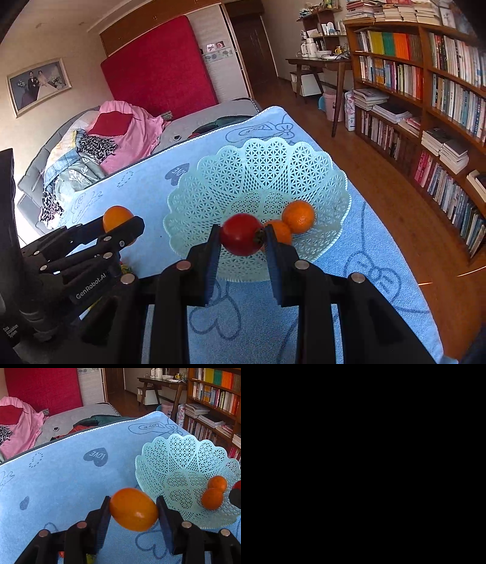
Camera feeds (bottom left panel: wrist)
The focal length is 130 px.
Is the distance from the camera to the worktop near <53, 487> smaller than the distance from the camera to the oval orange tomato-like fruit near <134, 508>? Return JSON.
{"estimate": false}
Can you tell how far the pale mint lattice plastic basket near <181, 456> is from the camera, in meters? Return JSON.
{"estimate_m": 0.275}
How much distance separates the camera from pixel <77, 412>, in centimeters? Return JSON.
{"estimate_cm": 179.8}
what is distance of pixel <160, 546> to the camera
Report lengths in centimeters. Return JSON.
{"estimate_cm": 16.5}
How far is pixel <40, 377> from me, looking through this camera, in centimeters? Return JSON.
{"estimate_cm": 200.3}
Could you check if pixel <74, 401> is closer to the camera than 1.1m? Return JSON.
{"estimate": false}
